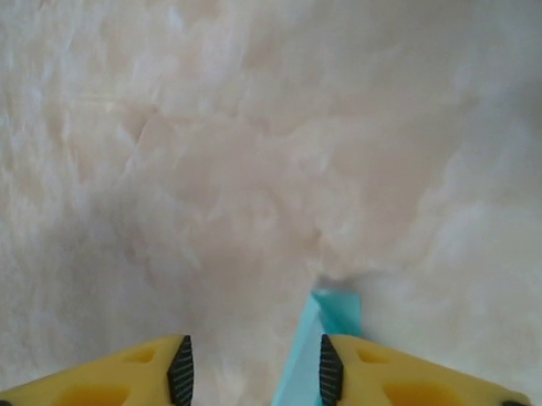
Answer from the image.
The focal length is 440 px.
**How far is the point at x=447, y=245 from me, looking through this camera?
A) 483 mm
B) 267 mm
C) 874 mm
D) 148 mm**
D

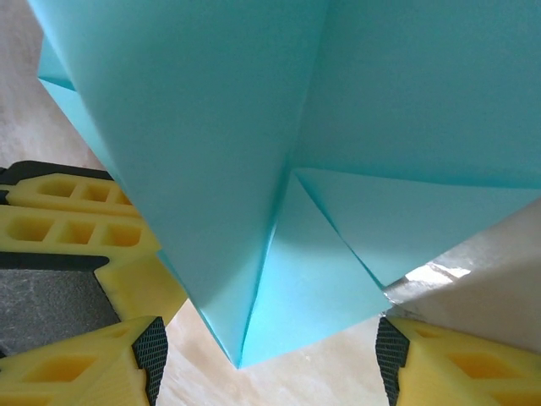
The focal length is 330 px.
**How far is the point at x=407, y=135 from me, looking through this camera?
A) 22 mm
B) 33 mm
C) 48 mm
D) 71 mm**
D

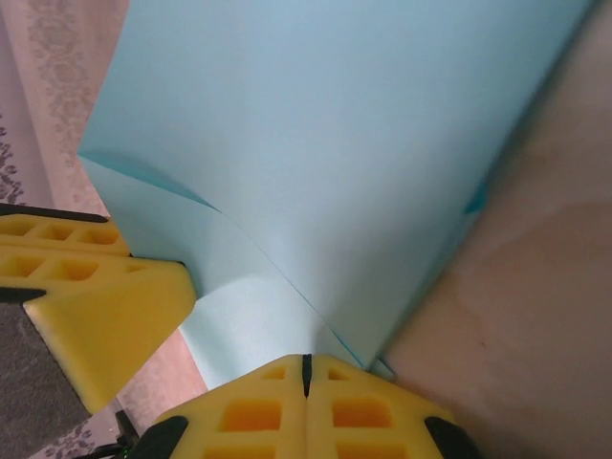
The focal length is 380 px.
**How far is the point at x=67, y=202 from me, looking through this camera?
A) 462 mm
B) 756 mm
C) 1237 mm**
A

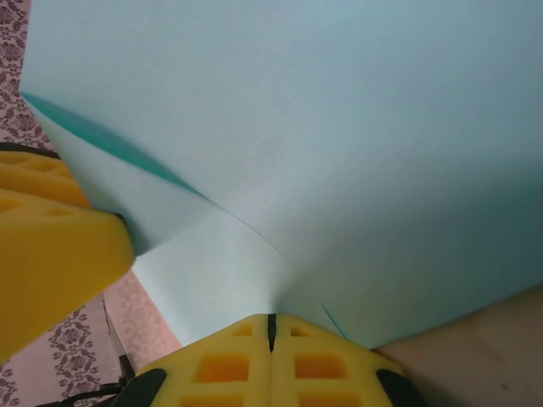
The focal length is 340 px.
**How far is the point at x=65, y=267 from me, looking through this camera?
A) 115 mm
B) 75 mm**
B

